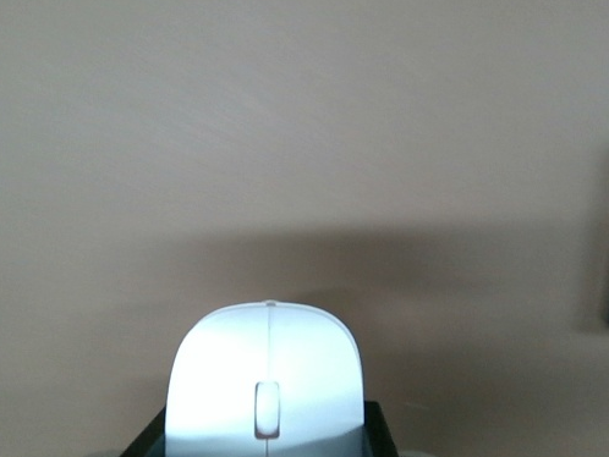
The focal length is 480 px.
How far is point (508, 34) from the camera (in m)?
0.19
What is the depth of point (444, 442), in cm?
21.1
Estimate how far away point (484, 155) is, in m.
0.19
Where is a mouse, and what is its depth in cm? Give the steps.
Position in the image: (264, 400)
Edge pixels: (165, 417), (363, 417)
Apparent size = 363 - 165 = 198 px
Physical size ~ 5.7 cm
Depth = focal length * physical size / apparent size = 480 * 5.7 / 198 = 13.8 cm
